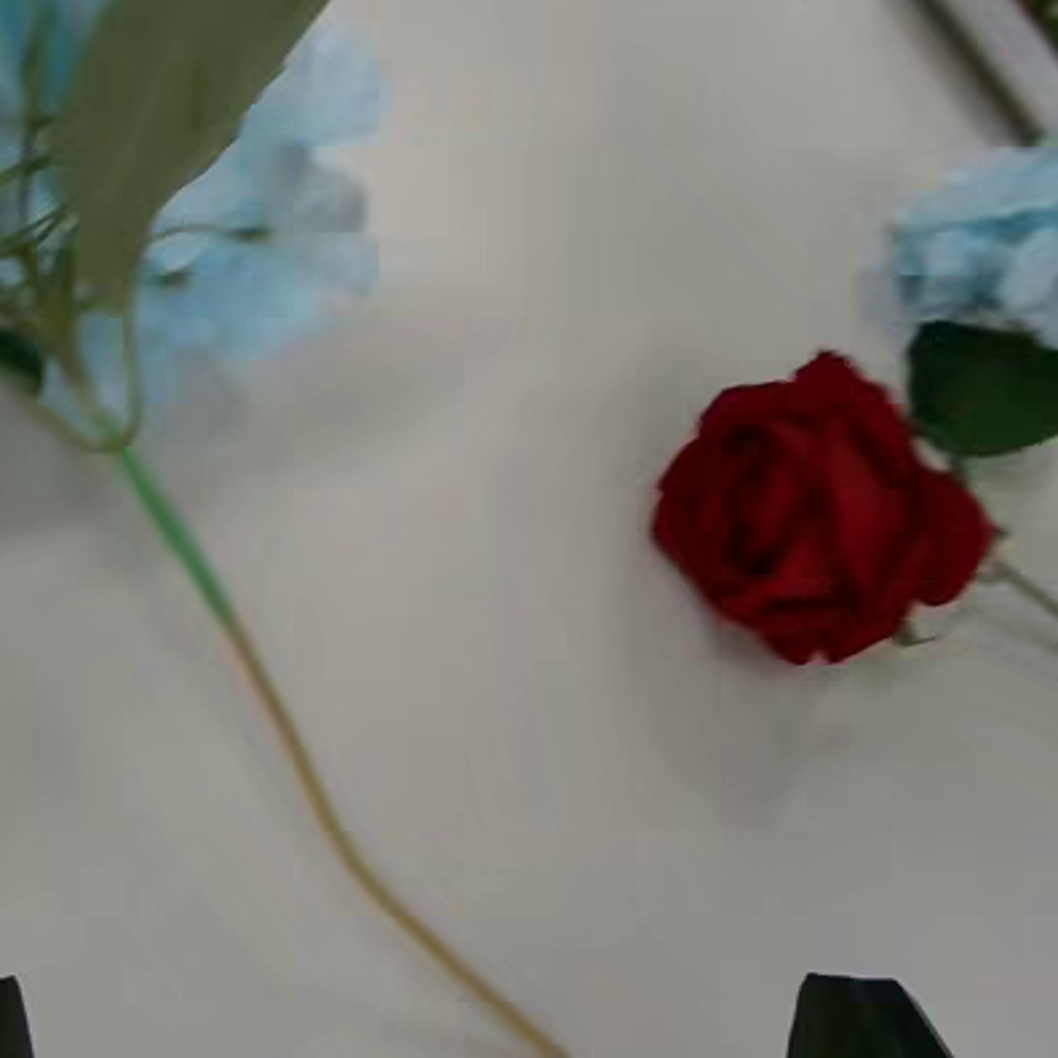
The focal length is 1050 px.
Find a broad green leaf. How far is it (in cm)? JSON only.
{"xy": [963, 391], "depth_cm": 43.8}
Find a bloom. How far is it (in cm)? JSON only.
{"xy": [821, 508], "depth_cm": 28.5}
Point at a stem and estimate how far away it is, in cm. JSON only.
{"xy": [142, 484], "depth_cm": 24.5}
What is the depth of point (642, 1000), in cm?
26.1
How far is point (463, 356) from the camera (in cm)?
32.1
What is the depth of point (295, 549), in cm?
26.4
